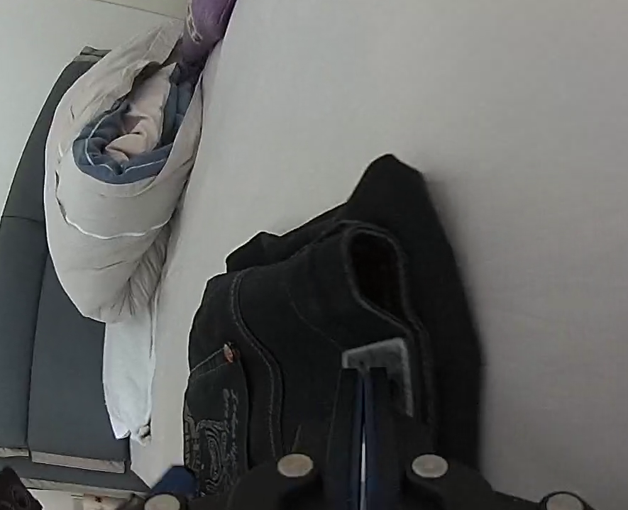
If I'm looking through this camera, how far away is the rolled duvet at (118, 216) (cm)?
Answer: Roughly 69.5cm.
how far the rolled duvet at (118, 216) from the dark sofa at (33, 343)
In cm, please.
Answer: About 84.9cm apart.
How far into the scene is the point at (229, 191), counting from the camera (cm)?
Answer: Maybe 43.1cm.
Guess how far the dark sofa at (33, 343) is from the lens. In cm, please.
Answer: 119.5cm from the camera.
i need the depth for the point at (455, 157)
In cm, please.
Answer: 13.3cm.
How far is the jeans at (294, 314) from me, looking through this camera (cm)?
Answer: Close to 15.6cm.
